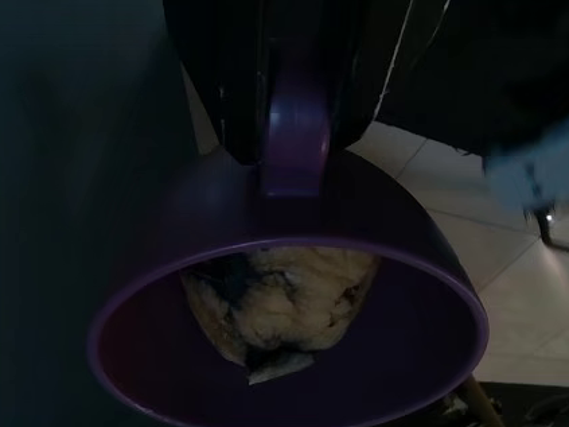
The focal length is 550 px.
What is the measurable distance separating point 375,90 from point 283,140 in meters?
0.015

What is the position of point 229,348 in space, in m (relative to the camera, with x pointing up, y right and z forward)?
(-0.032, -0.013, 0.127)

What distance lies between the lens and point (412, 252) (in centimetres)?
9.2

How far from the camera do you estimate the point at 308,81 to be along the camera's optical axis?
0.242ft

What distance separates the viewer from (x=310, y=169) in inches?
3.27

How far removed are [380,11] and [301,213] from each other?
0.031 m

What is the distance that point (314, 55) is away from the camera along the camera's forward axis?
0.073m

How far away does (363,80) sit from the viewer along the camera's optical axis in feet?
0.235

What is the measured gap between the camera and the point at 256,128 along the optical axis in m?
0.077

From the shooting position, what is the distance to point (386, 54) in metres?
0.069

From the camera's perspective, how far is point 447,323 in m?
0.131

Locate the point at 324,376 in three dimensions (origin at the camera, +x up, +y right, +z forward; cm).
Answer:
(-4.4, 1.1, 14.7)

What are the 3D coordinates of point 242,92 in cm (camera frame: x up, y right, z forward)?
(1.6, -0.5, 7.1)

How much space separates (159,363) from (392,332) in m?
0.060

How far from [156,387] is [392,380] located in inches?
2.31

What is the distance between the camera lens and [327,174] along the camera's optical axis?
0.314 ft
